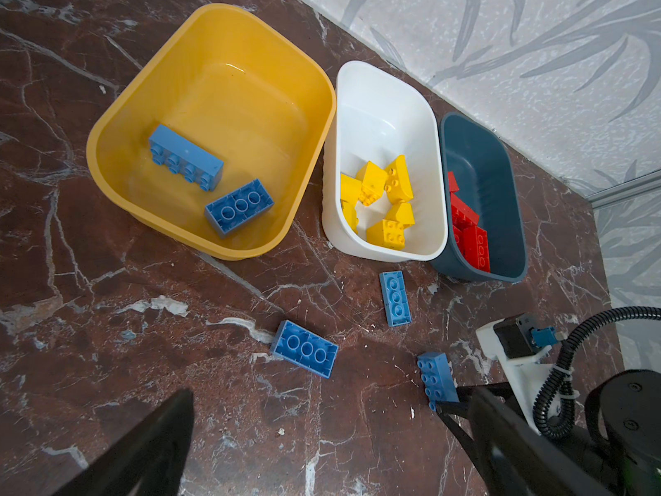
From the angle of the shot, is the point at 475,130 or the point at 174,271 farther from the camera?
the point at 475,130

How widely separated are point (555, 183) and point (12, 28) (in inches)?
37.37

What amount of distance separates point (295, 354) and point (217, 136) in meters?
0.242

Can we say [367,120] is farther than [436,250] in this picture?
Yes

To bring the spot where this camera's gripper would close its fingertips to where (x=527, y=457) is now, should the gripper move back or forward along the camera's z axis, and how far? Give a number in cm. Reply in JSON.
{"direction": "back", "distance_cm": 2.8}

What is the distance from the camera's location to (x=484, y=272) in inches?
14.51

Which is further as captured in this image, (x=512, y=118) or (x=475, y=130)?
(x=512, y=118)

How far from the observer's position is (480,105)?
0.599 metres

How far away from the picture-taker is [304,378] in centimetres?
29.6

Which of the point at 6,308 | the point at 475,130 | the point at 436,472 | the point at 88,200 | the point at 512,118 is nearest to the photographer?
the point at 6,308

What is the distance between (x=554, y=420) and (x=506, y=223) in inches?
11.85

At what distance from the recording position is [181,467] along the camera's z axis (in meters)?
0.087

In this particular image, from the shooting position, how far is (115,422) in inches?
8.73

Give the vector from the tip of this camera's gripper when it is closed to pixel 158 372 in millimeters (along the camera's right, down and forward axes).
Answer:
(-149, 50, 147)

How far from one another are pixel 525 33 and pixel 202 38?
52.2 centimetres

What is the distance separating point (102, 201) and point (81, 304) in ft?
0.287

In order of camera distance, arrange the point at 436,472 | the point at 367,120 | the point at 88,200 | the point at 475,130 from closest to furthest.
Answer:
the point at 88,200 < the point at 436,472 < the point at 367,120 < the point at 475,130

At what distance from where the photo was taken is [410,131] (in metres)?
0.434

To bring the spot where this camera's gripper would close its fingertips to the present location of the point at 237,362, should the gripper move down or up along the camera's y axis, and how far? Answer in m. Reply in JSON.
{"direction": "down", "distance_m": 0.054}

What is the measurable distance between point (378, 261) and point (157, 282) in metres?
0.256

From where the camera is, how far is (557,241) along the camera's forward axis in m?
0.614

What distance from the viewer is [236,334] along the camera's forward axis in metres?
0.277

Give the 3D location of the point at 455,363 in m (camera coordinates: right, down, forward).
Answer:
(0.177, 0.153, 0.394)

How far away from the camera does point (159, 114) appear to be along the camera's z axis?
276 millimetres

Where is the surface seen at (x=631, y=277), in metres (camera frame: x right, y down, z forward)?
(0.746, 0.069, 0.686)

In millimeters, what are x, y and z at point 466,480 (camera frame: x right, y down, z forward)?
(172, 276, 353)

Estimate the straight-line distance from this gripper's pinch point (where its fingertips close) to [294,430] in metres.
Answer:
0.222
